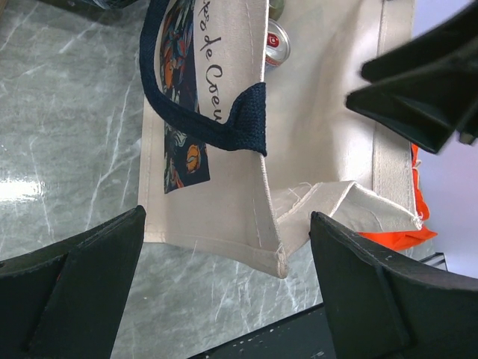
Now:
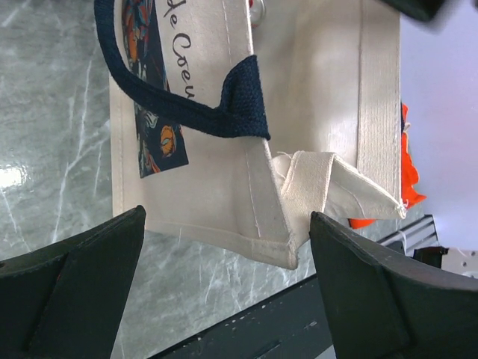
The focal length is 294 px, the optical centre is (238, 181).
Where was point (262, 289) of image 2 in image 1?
[271, 313]
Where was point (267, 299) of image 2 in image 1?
[275, 323]
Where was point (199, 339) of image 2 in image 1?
[206, 357]
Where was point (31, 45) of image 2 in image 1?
[81, 69]
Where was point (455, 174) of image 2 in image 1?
[467, 213]
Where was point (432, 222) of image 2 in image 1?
[444, 260]
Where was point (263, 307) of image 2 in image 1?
[271, 330]
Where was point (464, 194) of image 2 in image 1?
[476, 233]
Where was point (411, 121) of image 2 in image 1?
[422, 158]
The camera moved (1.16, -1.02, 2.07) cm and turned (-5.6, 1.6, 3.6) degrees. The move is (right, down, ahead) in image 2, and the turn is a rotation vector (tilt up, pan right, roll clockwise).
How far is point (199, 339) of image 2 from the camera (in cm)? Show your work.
Same point in image 1: (206, 357)
Lens distortion: small
Corrected for the turn = (206, 357) rotated by (5.6, -1.6, -3.6) degrees = (209, 322)
Shift in y = 322 - 339 = -17 px
Pixels from centre = 322 - 181 = 141 px
Depth = (focal length × move down - pixels from centre × move ahead) / shift = (294 × (-1.02) - 141 × 2.07) / (-17) = (-299.88 - 291.87) / (-17) = -591.75 / (-17) = 34.8 cm
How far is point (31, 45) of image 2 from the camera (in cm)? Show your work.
Same point in image 1: (81, 69)
Lens distortion: small
Corrected for the turn = (81, 69) rotated by (5.6, -1.6, -3.6) degrees = (55, 44)
Shift in x = 55 - 31 = 24 px
Pixels from centre = 55 - 238 = -183 px
Depth = (focal length × move right - pixels from centre × move ahead) / shift = (294 × 1.16 - (-183) × 2.07) / 24 = (341.04 - (-378.81)) / 24 = 719.85 / 24 = 30.0 cm
